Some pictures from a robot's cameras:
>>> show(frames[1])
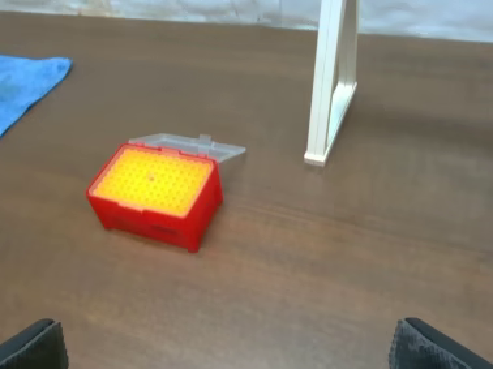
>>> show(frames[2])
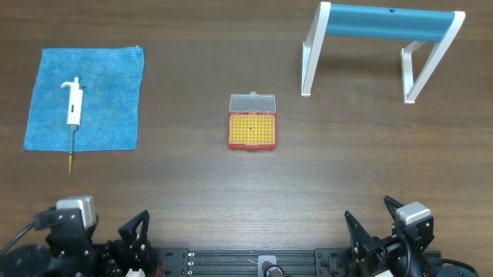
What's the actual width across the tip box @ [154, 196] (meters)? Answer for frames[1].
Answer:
0.135 metres.
